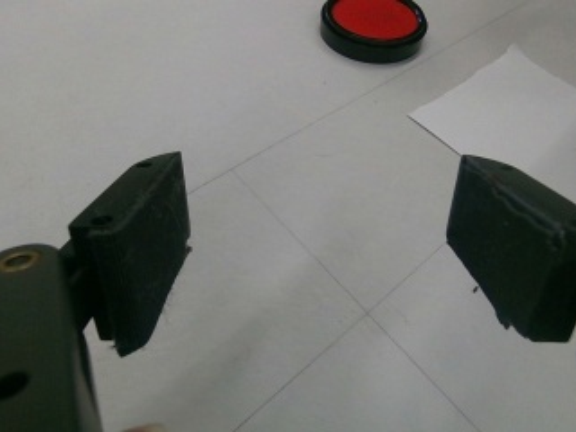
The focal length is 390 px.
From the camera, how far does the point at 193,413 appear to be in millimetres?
130

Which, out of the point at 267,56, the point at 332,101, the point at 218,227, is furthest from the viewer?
the point at 267,56

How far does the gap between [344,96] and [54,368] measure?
0.669 ft

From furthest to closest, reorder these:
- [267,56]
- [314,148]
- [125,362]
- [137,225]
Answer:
[267,56] → [314,148] → [125,362] → [137,225]

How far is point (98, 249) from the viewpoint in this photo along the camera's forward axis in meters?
0.072

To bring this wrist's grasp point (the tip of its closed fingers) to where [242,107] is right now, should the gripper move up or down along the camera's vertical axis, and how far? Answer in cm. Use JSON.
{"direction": "up", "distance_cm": 5.5}

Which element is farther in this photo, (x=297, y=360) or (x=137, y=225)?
(x=297, y=360)

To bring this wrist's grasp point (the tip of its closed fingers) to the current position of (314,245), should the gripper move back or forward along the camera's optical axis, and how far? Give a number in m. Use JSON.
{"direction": "forward", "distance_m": 0.061}

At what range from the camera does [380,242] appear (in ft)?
0.562

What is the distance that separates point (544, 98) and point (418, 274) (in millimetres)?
155

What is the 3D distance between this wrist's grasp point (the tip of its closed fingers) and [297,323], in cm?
6.2

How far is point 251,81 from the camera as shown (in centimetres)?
22.7

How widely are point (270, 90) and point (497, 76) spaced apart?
5.63 inches

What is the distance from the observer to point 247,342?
144 mm

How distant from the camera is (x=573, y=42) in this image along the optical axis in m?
0.267

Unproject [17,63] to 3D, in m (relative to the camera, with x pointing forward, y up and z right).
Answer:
(0.225, 0.087, -0.155)

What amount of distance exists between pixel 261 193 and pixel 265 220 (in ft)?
0.049

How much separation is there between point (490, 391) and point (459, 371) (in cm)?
1.2

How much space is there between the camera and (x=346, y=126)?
0.690ft

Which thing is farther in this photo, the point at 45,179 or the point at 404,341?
the point at 45,179

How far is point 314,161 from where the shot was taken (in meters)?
0.195

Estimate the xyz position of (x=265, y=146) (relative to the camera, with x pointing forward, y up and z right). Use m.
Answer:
(0.199, 0.035, -0.011)

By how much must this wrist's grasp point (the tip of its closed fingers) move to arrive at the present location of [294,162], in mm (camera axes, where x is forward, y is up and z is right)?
(86, 22, -3)

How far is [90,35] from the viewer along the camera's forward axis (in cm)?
24.4

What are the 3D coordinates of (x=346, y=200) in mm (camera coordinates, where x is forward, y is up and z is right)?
(183, 7, 27)

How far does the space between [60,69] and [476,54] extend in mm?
257
